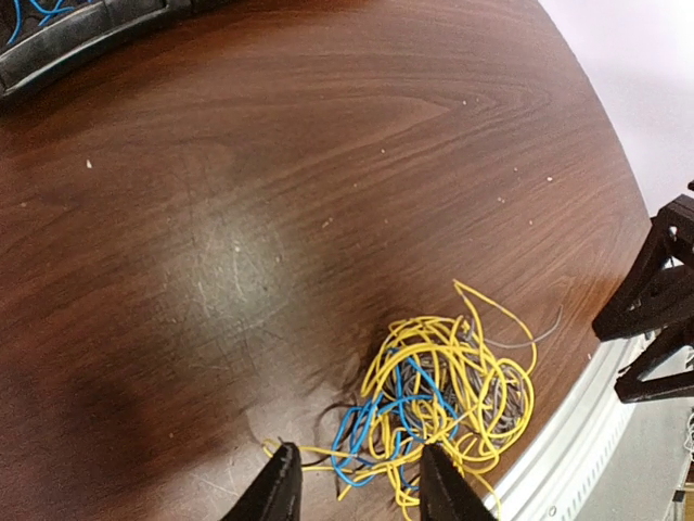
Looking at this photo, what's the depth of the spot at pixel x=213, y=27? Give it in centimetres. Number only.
18.4
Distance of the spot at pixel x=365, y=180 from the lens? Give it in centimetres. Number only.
21.5
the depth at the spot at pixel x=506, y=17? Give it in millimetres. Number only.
394
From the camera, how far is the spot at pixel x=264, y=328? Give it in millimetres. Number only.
169
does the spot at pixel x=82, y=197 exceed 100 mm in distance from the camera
Yes
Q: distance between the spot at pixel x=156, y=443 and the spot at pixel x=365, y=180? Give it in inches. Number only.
7.1
